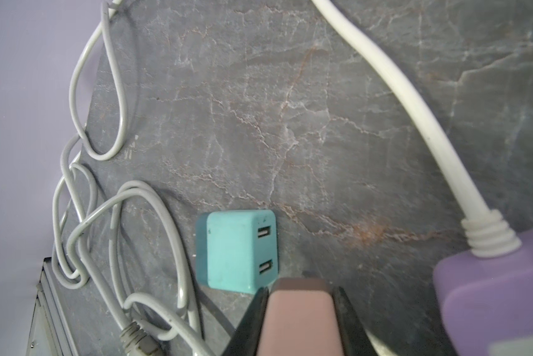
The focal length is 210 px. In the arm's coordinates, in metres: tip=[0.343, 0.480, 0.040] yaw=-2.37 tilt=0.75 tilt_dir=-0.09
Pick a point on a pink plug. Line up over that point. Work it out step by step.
Pink plug: at (299, 326)
Spot straight below the gripper: (319, 281)
Offset right in the picture: about 0.015 m (measured parallel to the ground, though from here the point appears left of the landing spot)
Offset up in the picture: about 0.005 m (measured parallel to the ground, though from here the point appears below the landing spot)
Picture right, in the arm's axes = (cos(yaw), sin(yaw)) = (cos(-2.37), sin(-2.37)) = (-0.717, -0.697)
Picture up, in the arm's axes = (-sin(yaw), cos(yaw)) = (0.697, -0.717)
Move = offset right * picture right + offset up * picture up = 0.015 * (-0.717, -0.697) + 0.005 * (0.697, -0.717) = (-0.007, -0.014) m
New position = tip + move = (0.343, 0.480) + (-0.007, -0.014) = (0.336, 0.466) m
Distance to move = sqrt((-0.007)^2 + (-0.014)^2) = 0.016 m
Already lined up (within 0.02 m)? 0.016 < 0.02, so yes
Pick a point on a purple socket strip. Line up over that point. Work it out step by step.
Purple socket strip: at (513, 291)
Spot straight below the gripper: (319, 281)
Offset right in the picture: about 0.070 m
Offset up in the picture: about 0.021 m (measured parallel to the ground, though from here the point appears below the landing spot)
Picture right, in the arm's axes = (cos(yaw), sin(yaw)) = (cos(-2.37), sin(-2.37)) = (-0.717, -0.697)
Picture up, in the arm's axes = (-sin(yaw), cos(yaw)) = (0.697, -0.717)
Move = offset right * picture right + offset up * picture up = 0.070 * (-0.717, -0.697) + 0.021 * (0.697, -0.717) = (-0.036, -0.064) m
New position = tip + move = (0.343, 0.480) + (-0.036, -0.064) = (0.307, 0.416) m
Distance to move = sqrt((-0.036)^2 + (-0.064)^2) = 0.073 m
Already lined up (within 0.02 m)? 0.073 >= 0.02, so no
